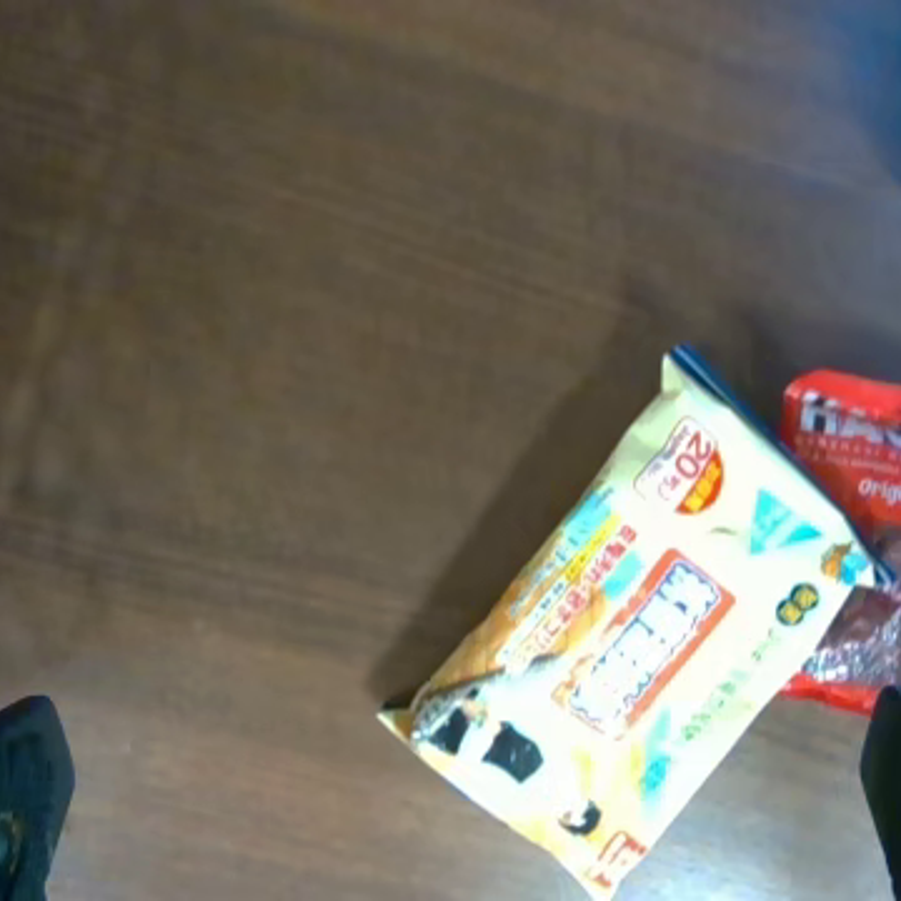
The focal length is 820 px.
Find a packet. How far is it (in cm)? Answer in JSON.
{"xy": [579, 717], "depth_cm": 34.6}
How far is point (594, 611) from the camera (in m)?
0.342
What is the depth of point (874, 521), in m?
0.355
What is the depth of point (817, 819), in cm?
39.7
